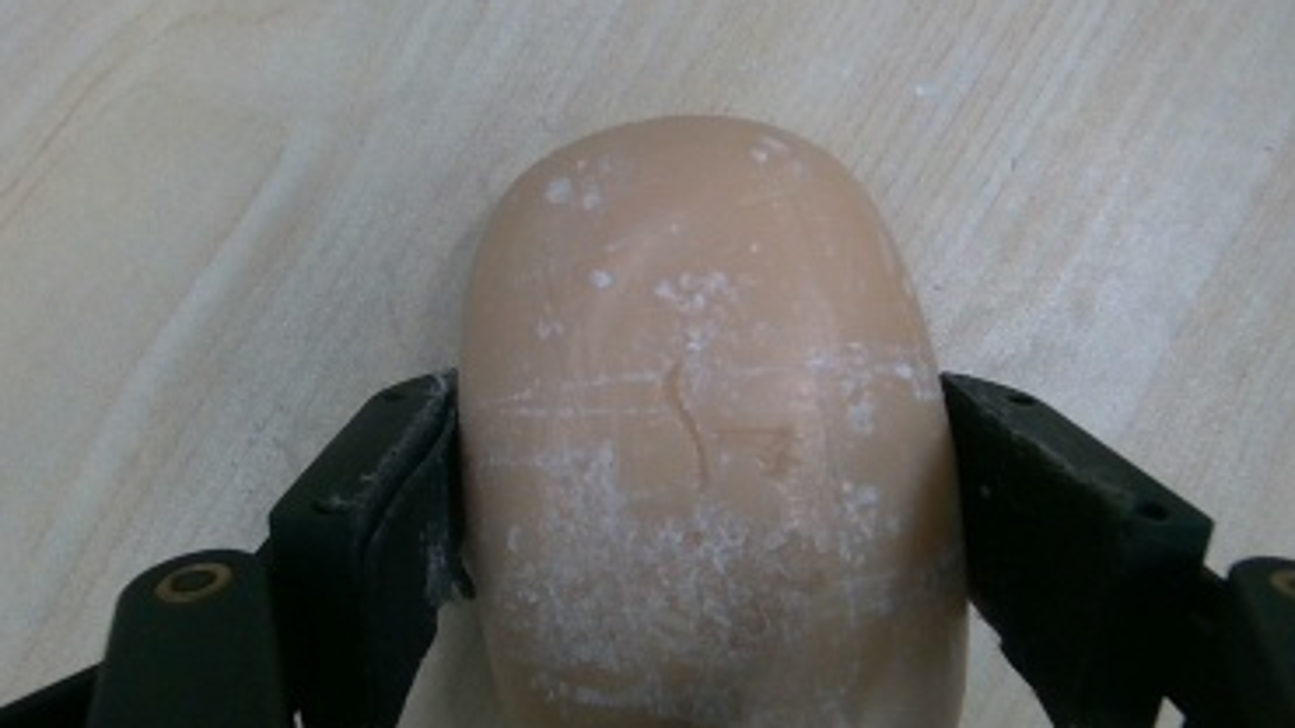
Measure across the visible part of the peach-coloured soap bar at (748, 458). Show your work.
Real size ≈ 5.0 cm
Edges: (467, 471), (949, 449)
Apparent size = √((949 − 467)² + (471 − 449)²) = 483 px
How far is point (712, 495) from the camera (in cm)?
7.1
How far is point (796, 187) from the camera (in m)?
0.08
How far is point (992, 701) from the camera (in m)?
0.11
